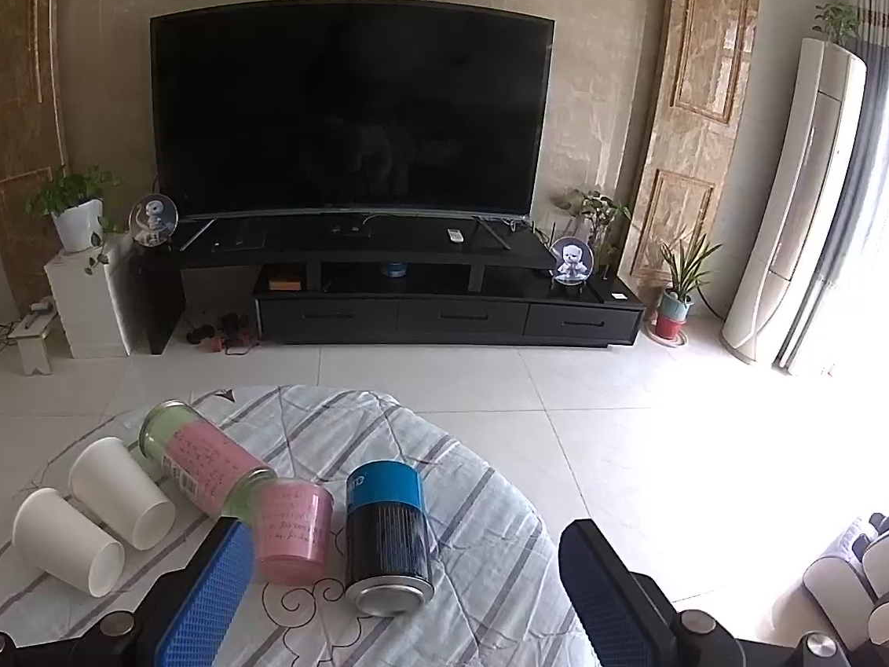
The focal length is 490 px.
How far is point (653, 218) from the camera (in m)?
1.877
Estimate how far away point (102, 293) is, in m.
1.548
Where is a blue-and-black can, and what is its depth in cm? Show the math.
Pixel: (388, 530)
Opposite edges: (347, 538), (429, 538)
Size in pixels = 429 − 347 = 82 px
Real size ≈ 6.1 cm
Depth = focal length × real size ÷ size in pixels = 490 × 6.1 ÷ 82 = 36.5 cm
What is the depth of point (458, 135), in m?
1.561
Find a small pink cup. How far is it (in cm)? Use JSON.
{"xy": [292, 523], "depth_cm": 34.8}
